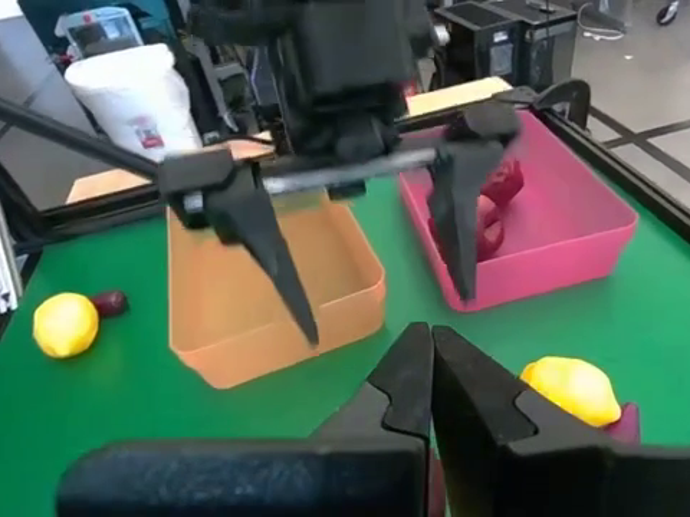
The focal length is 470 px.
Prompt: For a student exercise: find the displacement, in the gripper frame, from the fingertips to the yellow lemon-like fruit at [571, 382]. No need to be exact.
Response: You'd move 12 cm to the right, 14 cm down and 18 cm forward.

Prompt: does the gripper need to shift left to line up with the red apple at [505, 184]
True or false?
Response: False.

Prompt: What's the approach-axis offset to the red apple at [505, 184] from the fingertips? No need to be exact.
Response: Close to 41 cm.

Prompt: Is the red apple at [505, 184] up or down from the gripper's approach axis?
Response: In the tool frame, the vertical direction toward the red apple at [505, 184] is down.

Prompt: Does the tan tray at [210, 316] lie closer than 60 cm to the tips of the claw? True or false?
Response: True.

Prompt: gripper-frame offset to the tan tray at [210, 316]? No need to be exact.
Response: The TCP reaches the tan tray at [210, 316] after a tool-frame translation of 20 cm to the left, 17 cm down and 33 cm forward.

